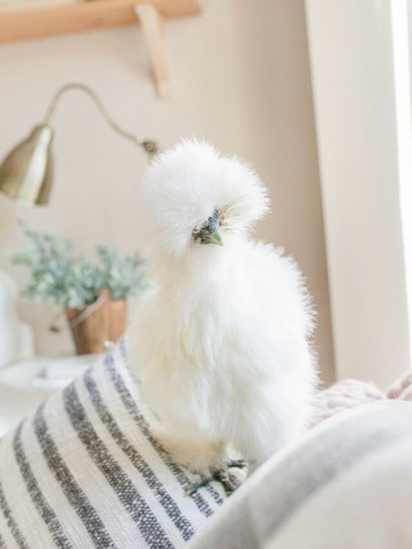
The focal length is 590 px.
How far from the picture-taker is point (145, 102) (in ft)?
5.17

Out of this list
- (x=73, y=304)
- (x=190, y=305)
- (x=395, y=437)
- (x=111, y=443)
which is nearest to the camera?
(x=395, y=437)

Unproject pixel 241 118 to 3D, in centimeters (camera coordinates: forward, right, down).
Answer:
(153, 9, -41)

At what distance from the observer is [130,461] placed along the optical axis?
1.88ft

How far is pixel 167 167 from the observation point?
1.59 feet

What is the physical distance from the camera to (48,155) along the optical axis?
1.43 m

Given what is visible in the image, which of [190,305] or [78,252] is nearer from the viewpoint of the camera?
[190,305]

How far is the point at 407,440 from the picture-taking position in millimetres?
275

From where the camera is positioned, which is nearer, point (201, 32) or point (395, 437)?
point (395, 437)

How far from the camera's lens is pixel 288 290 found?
1.83 ft

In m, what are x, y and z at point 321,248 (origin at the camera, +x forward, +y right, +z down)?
(1.53, 0.30, -0.07)

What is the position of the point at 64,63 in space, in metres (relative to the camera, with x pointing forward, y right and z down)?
(1.60, -0.39, -0.58)

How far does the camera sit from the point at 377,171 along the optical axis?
1016mm

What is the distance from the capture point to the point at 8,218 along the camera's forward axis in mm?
1690

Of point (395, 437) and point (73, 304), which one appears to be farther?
point (73, 304)

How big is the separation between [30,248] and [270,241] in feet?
2.02

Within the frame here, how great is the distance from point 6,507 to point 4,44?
138 centimetres

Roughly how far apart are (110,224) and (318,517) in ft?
4.70

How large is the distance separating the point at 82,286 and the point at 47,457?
78 centimetres

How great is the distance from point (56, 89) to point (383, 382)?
114 centimetres

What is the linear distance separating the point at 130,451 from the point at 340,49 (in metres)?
0.88

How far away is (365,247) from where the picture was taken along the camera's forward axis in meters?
1.16

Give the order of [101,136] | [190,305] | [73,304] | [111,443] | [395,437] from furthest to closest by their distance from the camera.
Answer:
[101,136]
[73,304]
[111,443]
[190,305]
[395,437]
